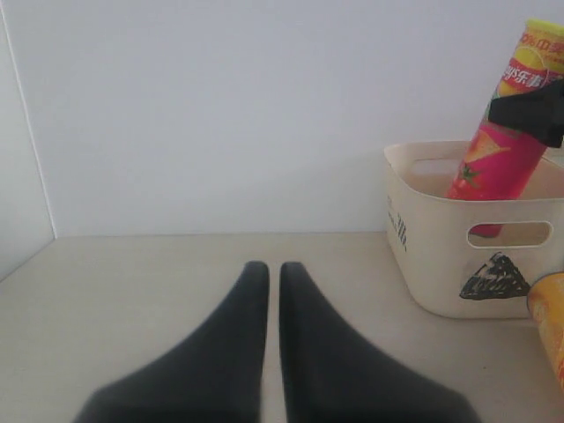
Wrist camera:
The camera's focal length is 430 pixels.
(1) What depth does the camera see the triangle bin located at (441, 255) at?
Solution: 33.1 cm.
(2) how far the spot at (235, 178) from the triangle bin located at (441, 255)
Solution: 26.9 cm.
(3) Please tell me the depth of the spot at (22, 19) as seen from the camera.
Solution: 47.1 cm.
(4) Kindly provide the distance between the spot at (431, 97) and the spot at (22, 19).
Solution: 45.1 cm.
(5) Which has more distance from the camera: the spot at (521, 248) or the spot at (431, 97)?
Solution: The spot at (431, 97).
